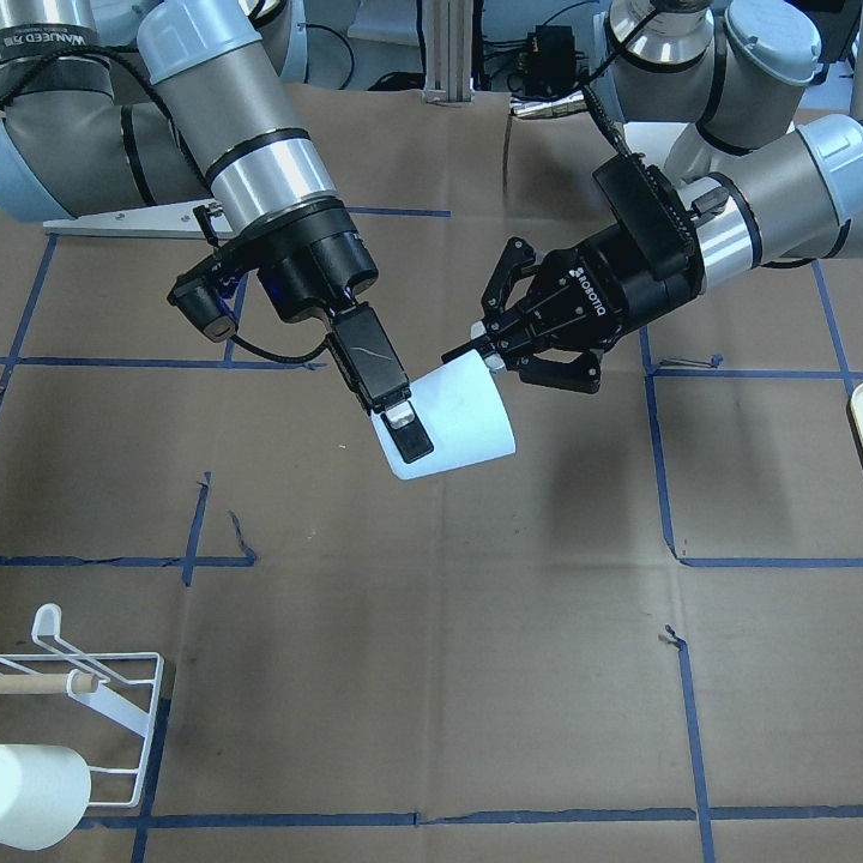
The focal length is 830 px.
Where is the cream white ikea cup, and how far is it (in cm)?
(22, 795), 58.9 cm
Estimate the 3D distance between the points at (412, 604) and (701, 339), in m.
0.470
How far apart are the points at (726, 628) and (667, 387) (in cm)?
28.9
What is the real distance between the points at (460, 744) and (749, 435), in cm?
46.2
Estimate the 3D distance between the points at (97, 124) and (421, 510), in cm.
45.7
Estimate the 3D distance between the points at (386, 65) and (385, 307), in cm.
153.2
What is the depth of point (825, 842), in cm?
74.1
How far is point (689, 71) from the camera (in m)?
0.922
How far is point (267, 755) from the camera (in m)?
0.750
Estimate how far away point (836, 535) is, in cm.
89.1
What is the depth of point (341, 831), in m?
0.723
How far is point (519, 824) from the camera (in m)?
0.736
